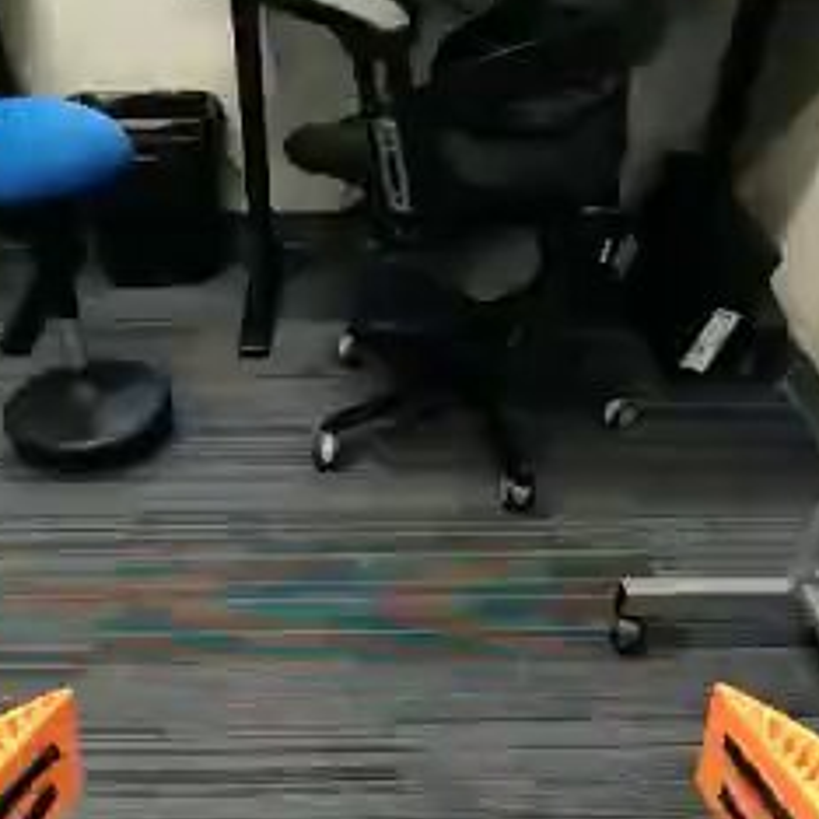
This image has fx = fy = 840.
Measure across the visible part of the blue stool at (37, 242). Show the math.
Physical size ≈ 63.3 cm
Edge pixels: (15, 101), (74, 470)
Size in the image = sqrt((74 - 15)^2 + (470 - 101)^2) = 374 px
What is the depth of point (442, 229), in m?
1.345
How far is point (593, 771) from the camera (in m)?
1.144
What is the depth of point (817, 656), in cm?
129.7
